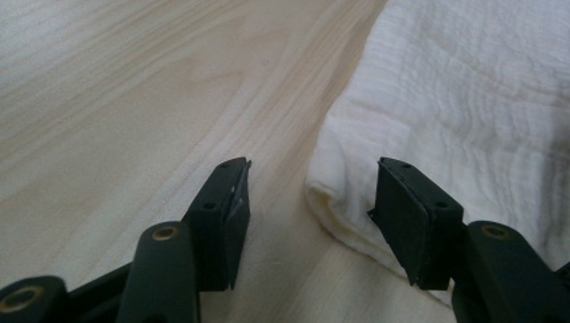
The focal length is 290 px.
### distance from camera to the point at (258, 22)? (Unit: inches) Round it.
6 inches

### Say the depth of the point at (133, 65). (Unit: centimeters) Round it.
12 centimeters

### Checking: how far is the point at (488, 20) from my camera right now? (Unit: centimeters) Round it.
20 centimeters

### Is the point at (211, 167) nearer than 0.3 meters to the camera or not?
yes

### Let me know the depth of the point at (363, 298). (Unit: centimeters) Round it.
11 centimeters

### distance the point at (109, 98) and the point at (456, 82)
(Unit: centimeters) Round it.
17 centimeters

